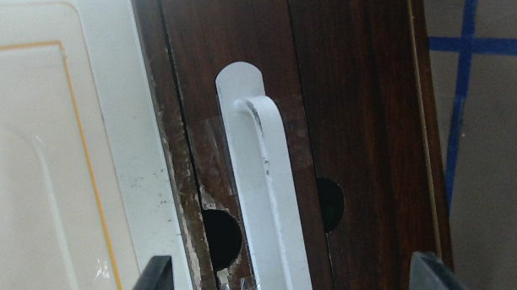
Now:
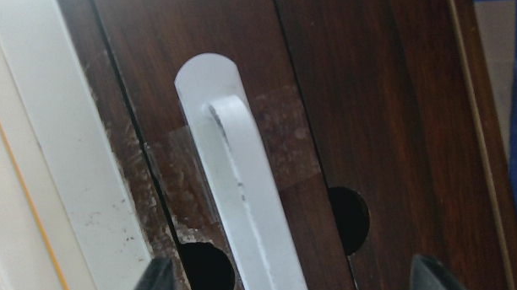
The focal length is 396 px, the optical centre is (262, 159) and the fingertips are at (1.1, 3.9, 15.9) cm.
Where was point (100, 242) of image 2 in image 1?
[139, 202]
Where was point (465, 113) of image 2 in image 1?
[417, 132]
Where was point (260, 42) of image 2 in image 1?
[279, 59]
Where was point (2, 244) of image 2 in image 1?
[61, 196]
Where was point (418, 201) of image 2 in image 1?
[380, 195]
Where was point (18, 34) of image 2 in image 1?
[97, 24]
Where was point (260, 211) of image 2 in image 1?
[279, 183]
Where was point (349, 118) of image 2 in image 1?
[336, 125]
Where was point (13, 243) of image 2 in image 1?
[72, 197]
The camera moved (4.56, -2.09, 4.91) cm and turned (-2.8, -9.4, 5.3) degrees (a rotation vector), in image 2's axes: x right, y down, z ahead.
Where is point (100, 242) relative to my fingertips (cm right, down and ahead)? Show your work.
In image 1: (139, 202)
Lens distortion: small
Without the rotation = (139, 202) rotated by (2.8, 9.4, -5.3) degrees = (211, 189)
Shift in x = 211 - 100 = 111 px
Pixels from centre = 211 - 262 = -51 px
Depth = (focal length * move right - pixels from centre * move ahead) / shift = (396 * 4.56 - (-51) * 4.91) / 111 = (1805.76 - (-250.41)) / 111 = 2056.17 / 111 = 18.5 cm
Right of the camera = (x - centre x) * depth / focal length = (100 - 262) * 18.5 / 396 = -7.6 cm
Down from the camera = (y - centre y) * depth / focal length = (242 - 159) * 18.5 / 396 = 3.9 cm
Offset = (right, down, depth) - fingertips = (-7.6, 3.9, 18.5) - (1.1, 3.9, 15.9) = (-8.7, 0.0, 2.6) cm
Between the fingers? no
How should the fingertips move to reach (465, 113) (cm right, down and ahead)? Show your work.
In image 1: (417, 132)
Lens distortion: small
Without the rotation = (417, 132) rotated by (2.8, 9.4, -5.3) degrees = (494, 91)
Shift in x = 494 - 465 = 29 px
Pixels from centre = 494 - 262 = 232 px
Depth = (focal length * move right - pixels from centre * move ahead) / shift = (396 * 4.56 - 232 * 4.91) / 29 = (1805.76 - 1139.12) / 29 = 666.64 / 29 = 23.0 cm
Right of the camera = (x - centre x) * depth / focal length = (465 - 262) * 23.0 / 396 = 11.8 cm
Down from the camera = (y - centre y) * depth / focal length = (113 - 159) * 23.0 / 396 = -2.7 cm
Offset = (right, down, depth) - fingertips = (11.8, -2.7, 23.0) - (1.1, 3.9, 15.9) = (10.7, -6.6, 7.1) cm
Between the fingers? no
